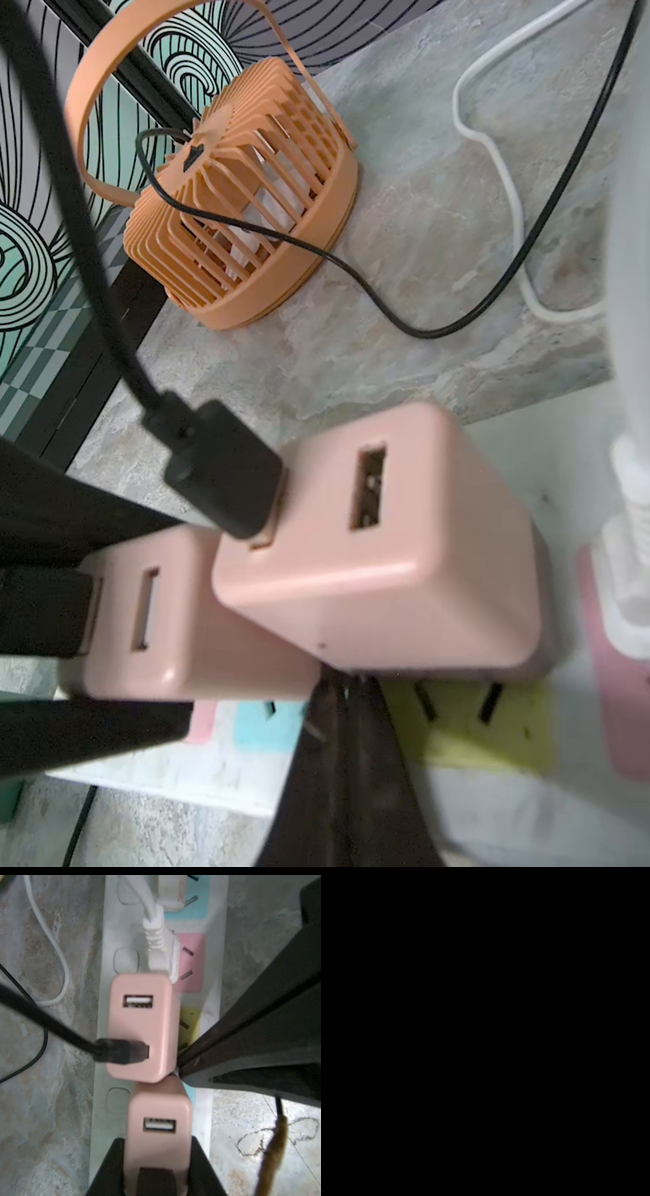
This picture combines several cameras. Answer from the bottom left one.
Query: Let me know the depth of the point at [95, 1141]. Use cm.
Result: 14.9 cm.
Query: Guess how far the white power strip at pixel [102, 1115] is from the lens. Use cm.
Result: 14.7 cm.
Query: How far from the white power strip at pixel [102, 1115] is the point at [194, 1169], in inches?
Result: 3.9 in.
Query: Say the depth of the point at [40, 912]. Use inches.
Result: 5.9 in.
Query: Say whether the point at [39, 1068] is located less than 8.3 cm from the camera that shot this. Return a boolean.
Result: False
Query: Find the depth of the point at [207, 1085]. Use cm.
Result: 10.6 cm.
